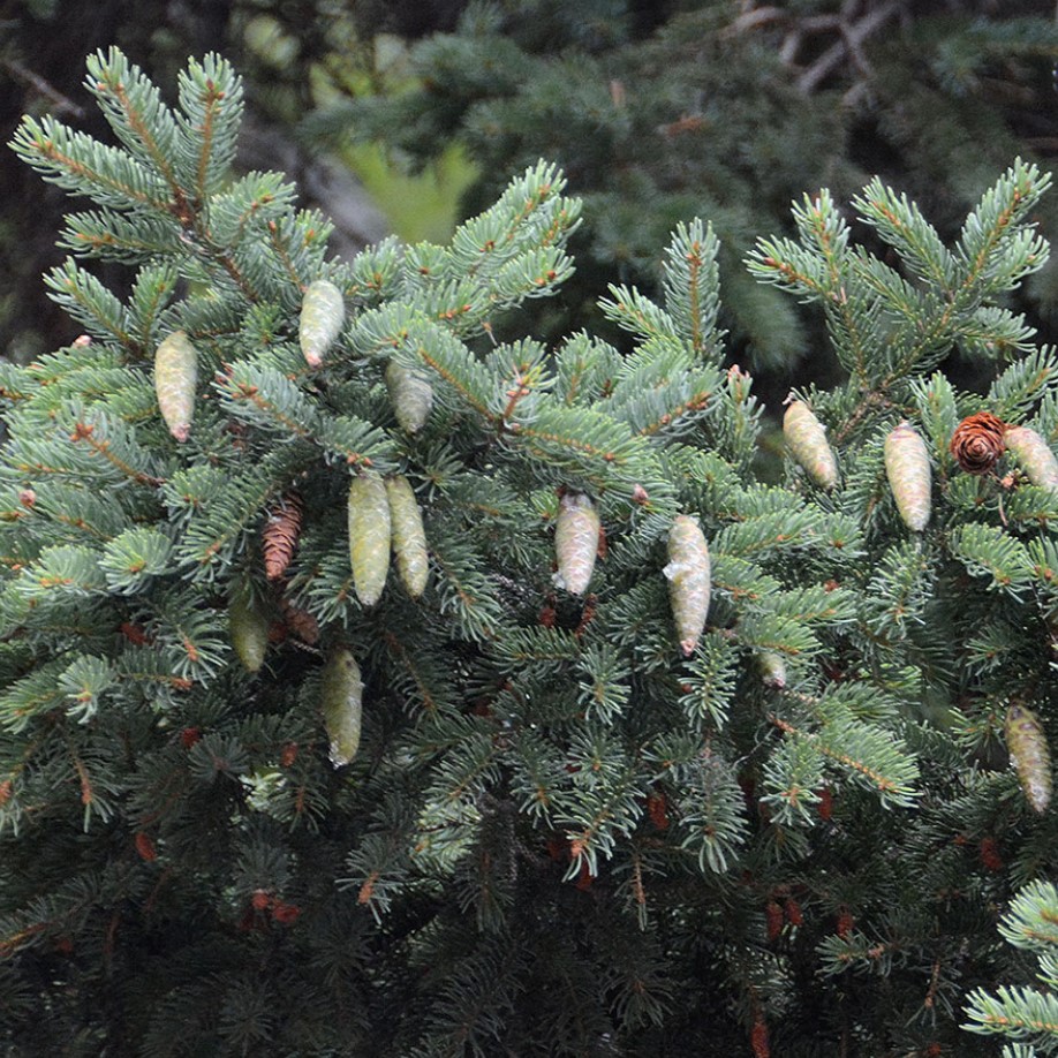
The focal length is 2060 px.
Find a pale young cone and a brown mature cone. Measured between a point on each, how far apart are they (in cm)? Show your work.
Pale young cone: pixel (909, 475), depth ≈ 77.1 cm
Brown mature cone: pixel (281, 535), depth ≈ 72.8 cm
Gap in the image plane ≈ 23.1 cm
Depth gap = 77.1 - 72.8 = 4.3 cm
Straight-line distance = √(gap in the image plane² + depth gap²) = √(23.1² + 4.3²) = 23.5 cm
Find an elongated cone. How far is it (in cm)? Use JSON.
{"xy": [688, 580], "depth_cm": 73.6}
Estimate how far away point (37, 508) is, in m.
0.737
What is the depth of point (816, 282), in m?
0.851
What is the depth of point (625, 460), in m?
0.731
